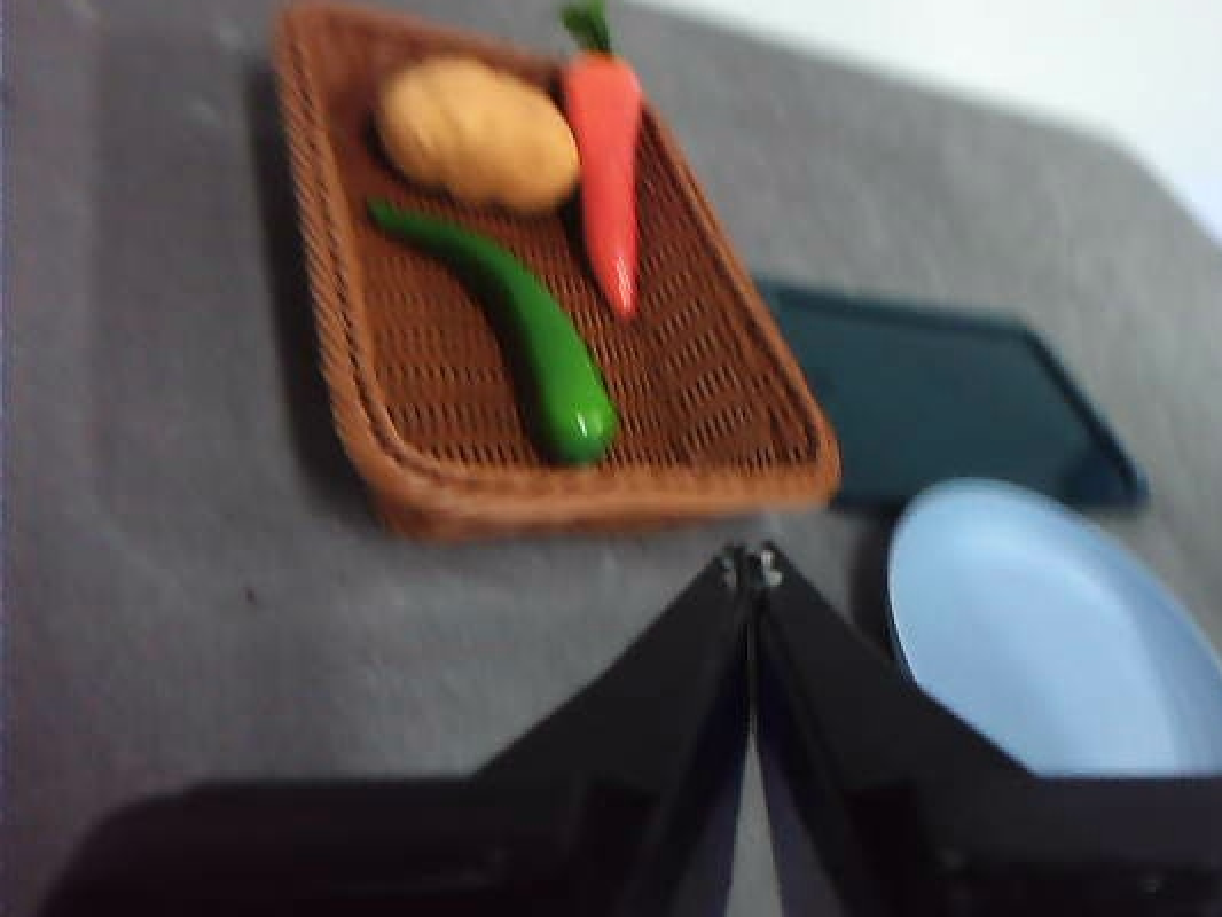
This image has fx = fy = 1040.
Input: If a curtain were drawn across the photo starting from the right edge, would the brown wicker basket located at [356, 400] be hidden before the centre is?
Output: no
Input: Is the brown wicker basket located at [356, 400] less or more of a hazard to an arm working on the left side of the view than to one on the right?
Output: more
